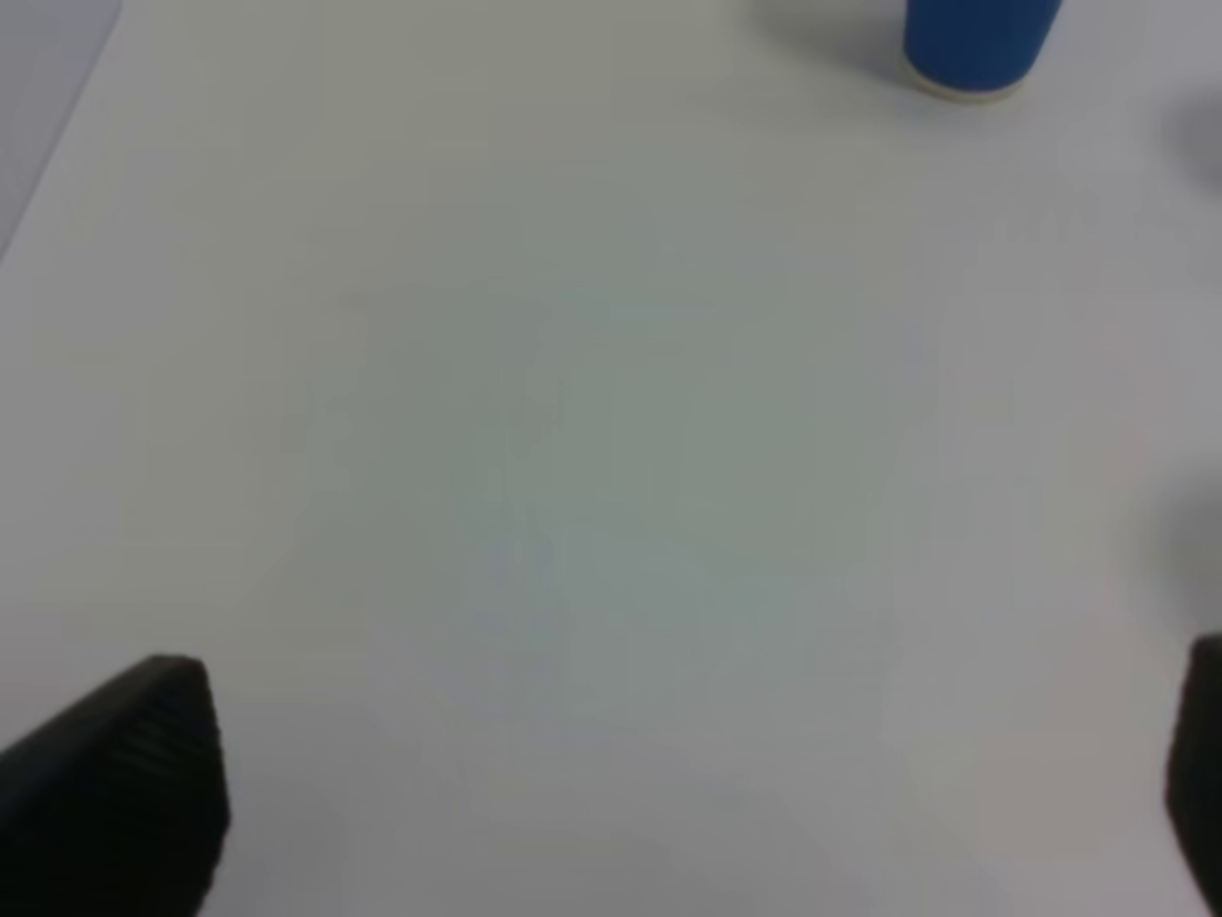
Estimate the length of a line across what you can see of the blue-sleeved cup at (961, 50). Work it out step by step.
True size ≈ 5.0 cm
Edges: (905, 50), (1039, 50)
Size in pixels = 1039 - 905 = 134 px
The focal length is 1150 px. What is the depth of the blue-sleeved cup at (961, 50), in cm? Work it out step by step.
Depth = focal length * true size / size in pixels = 1150 * 5.0 / 134 = 42.9 cm
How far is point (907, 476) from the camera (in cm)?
36.7
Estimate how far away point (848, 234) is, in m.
0.428
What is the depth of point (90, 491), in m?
0.366
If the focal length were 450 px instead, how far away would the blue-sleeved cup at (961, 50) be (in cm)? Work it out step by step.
Depth = focal length * true size / size in pixels = 450 * 5.0 / 134 = 16.8 cm
